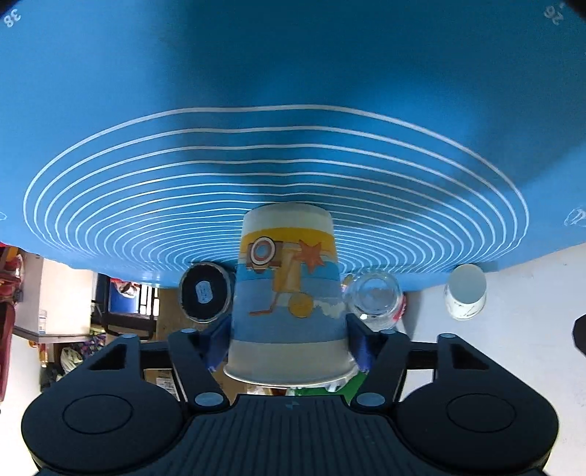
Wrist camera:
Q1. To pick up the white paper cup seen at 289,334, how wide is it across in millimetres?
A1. 48

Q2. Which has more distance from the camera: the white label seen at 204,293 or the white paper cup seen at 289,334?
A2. white label

